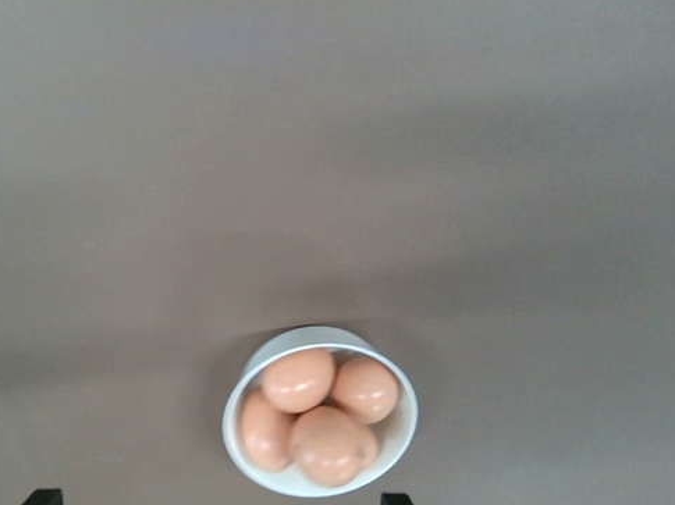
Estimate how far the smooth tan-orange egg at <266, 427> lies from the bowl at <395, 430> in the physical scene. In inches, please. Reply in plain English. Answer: A straight line from the bowl at <395, 430> to the smooth tan-orange egg at <266, 427> would be 3.3 inches long.
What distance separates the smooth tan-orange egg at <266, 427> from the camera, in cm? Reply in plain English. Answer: Measured from the camera, the smooth tan-orange egg at <266, 427> is 33.3 centimetres away.
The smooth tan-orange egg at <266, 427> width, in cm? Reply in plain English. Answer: To fit around the smooth tan-orange egg at <266, 427>, the fingers should spread 3.2 centimetres.
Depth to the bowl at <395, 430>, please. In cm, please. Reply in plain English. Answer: The bowl at <395, 430> appears at a camera distance of 34.5 centimetres.
